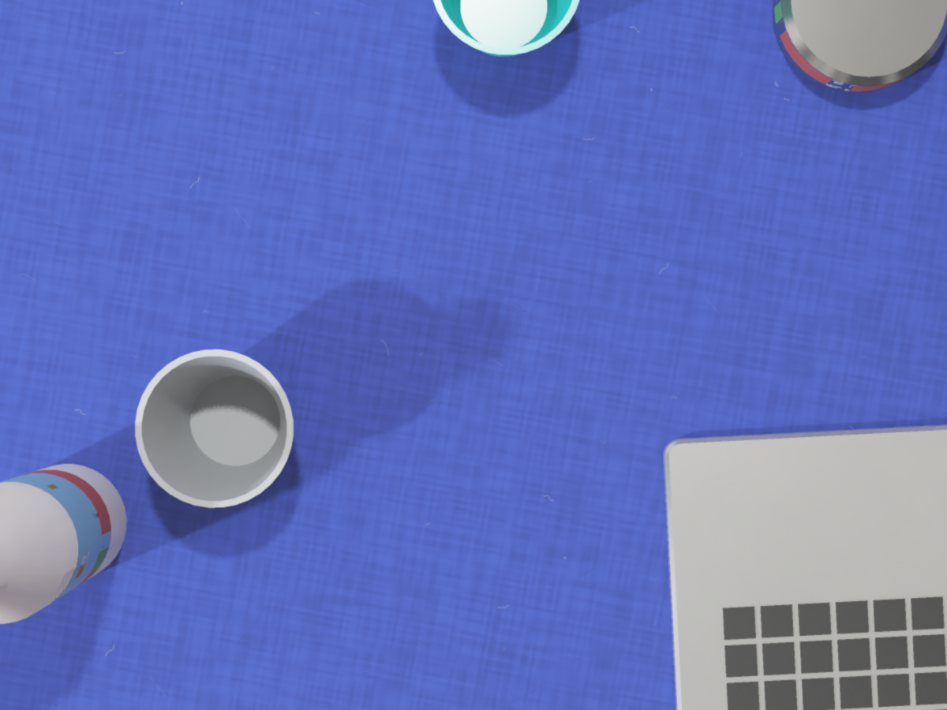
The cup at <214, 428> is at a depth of 93.1 centimetres.
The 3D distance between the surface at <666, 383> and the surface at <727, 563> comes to 9.6 centimetres.
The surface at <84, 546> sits 83.3 centimetres from the camera.
